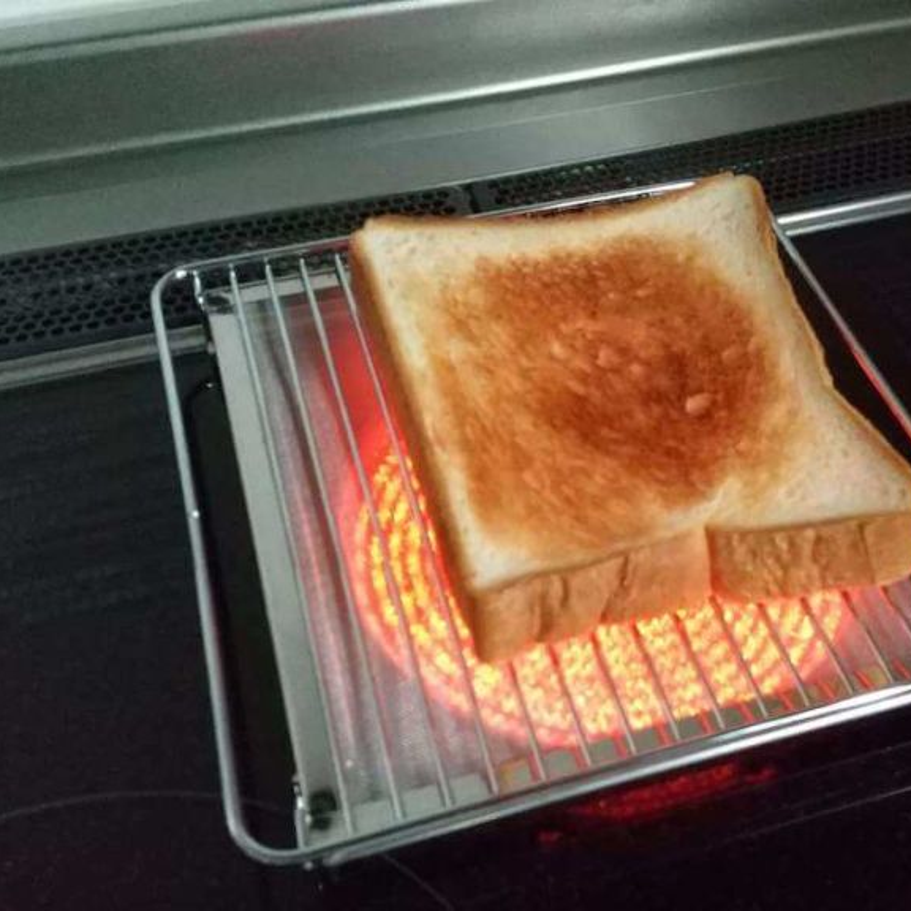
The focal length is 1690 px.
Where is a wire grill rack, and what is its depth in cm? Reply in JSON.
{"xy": [413, 639], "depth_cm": 38.6}
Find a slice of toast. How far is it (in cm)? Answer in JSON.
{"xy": [625, 413], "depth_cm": 41.6}
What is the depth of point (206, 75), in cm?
51.8
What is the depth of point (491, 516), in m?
0.393
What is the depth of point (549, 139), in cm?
54.1
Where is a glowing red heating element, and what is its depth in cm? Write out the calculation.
Position in the image: (574, 650)
Edges: (356, 597), (823, 685)
Apparent span = √((823 − 356)² + (685 − 597)²) = 475 px
Physical span ≈ 11.0 cm
Depth = focal length × physical span / apparent span = 1690 × 11.0 / 475 = 39.1 cm
